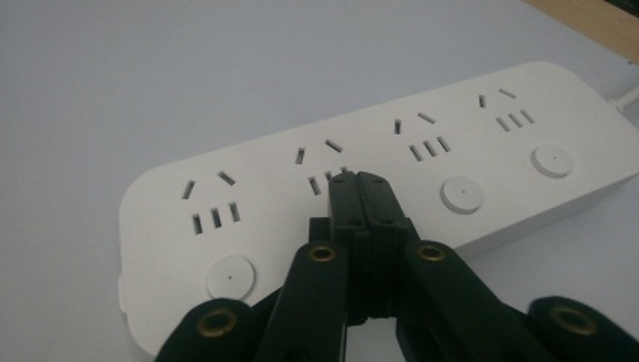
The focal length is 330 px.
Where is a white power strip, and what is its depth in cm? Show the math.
Position in the image: (502, 148)
Edges: (123, 270), (621, 117)
Size in the image = sqrt((621 - 123)^2 + (270 - 117)^2) = 521 px
Physical size ≈ 20.1 cm
Depth = focal length * physical size / size in the image = 330 * 20.1 / 521 = 12.7 cm
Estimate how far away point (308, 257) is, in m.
0.070
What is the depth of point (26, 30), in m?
0.210
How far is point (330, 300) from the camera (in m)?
0.058
